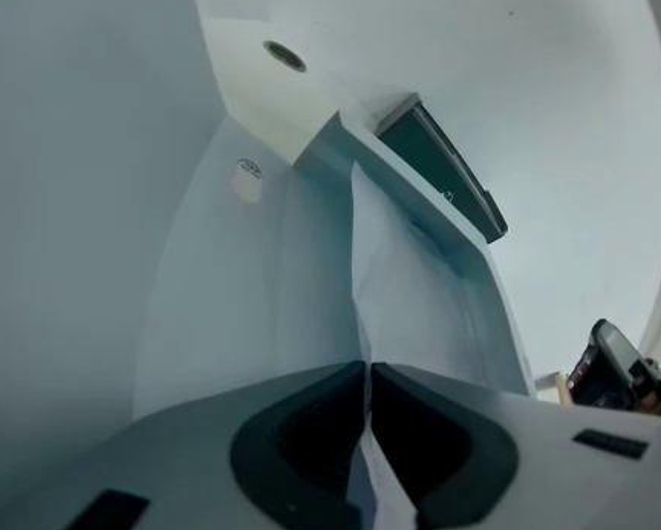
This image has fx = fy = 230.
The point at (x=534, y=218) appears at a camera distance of 401 mm.
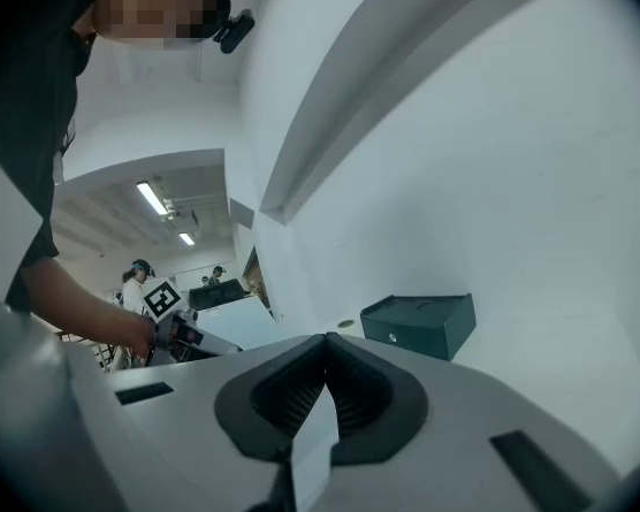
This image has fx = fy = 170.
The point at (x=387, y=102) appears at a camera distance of 354 mm.
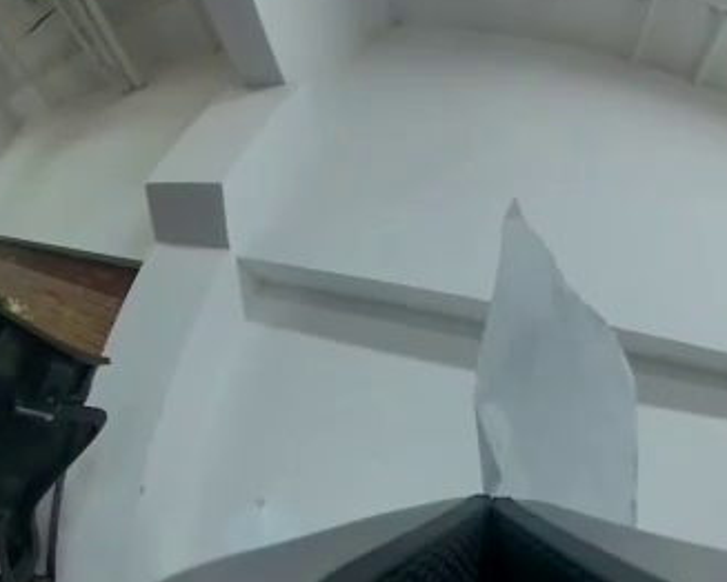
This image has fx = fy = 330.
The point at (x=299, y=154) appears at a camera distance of 1298 mm.
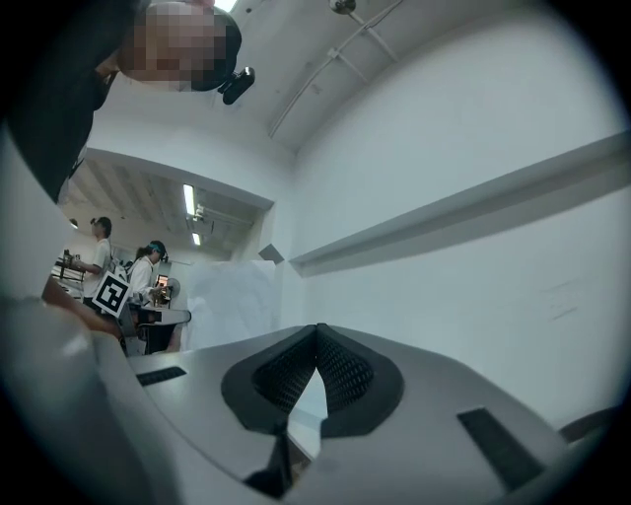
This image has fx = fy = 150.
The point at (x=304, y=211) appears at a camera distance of 1358 mm.
